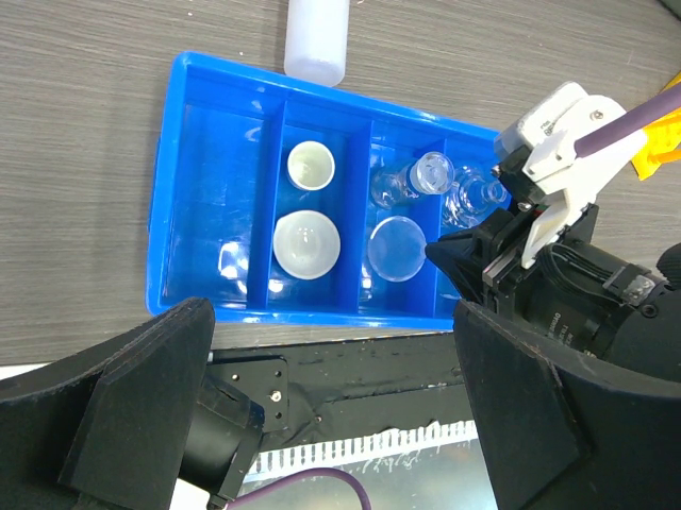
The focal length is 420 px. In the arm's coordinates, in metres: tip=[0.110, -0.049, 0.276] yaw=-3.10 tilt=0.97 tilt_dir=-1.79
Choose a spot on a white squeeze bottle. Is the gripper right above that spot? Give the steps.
White squeeze bottle: at (317, 21)
Going straight down, the gripper lands at: (234, 287)
Gap right in the picture ≈ 0.063 m
Gap up in the picture ≈ 0.243 m
Picture right, in the arm's axes = (cos(yaw), sin(yaw)) = (cos(-3.10), sin(-3.10)) = (-0.999, -0.042)
Picture up, in the arm's axes = (-sin(yaw), cos(yaw)) = (0.042, -0.999)
Move = gap right × picture right + gap up × picture up = 0.063 × (-0.999, -0.042) + 0.243 × (0.042, -0.999) = (-0.053, -0.245) m
Goal = tip + move = (0.110, -0.049) + (-0.053, -0.245) = (0.057, -0.294) m
Distance to move = √((-0.053)² + (-0.245)²) = 0.251 m
Lined up (within 0.02 m)? 0.251 ≥ 0.02, so no
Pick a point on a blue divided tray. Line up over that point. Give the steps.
Blue divided tray: at (235, 117)
Going straight down, the gripper lands at: (234, 287)
Gap right in the picture ≈ -0.002 m
Gap up in the picture ≈ 0.162 m
Picture right, in the arm's axes = (cos(yaw), sin(yaw)) = (cos(-3.10), sin(-3.10)) = (-0.999, -0.042)
Picture up, in the arm's axes = (-sin(yaw), cos(yaw)) = (0.042, -0.999)
Move = gap right × picture right + gap up × picture up = -0.002 × (-0.999, -0.042) + 0.162 × (0.042, -0.999) = (0.009, -0.162) m
Goal = tip + move = (0.110, -0.049) + (0.009, -0.162) = (0.119, -0.211) m
Distance to move = √(0.009² + (-0.162)²) = 0.162 m
Lined up already (within 0.02 m)? 0.162 ≥ 0.02, so no
